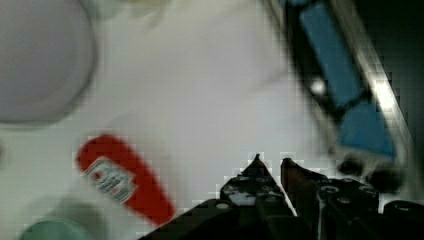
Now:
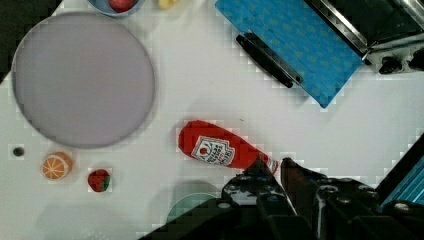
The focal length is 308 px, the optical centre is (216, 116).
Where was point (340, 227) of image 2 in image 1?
on the gripper
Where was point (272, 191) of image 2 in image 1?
on the gripper
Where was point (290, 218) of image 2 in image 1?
on the gripper
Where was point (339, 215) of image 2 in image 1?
on the gripper
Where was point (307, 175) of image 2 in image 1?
on the gripper
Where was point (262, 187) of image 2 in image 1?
on the gripper
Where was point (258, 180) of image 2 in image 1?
on the gripper
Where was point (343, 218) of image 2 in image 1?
on the gripper
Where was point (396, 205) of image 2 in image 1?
on the gripper
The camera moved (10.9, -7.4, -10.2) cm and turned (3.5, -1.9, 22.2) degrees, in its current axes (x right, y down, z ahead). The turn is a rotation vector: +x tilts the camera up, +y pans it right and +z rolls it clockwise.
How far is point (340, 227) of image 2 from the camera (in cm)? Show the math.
Match in image 1: it moves with the camera, so can't triangulate
Depth by eye ≈ 11.1 cm
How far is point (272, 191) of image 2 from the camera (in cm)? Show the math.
Match in image 1: it moves with the camera, so can't triangulate
Depth by eye ≈ 12.4 cm
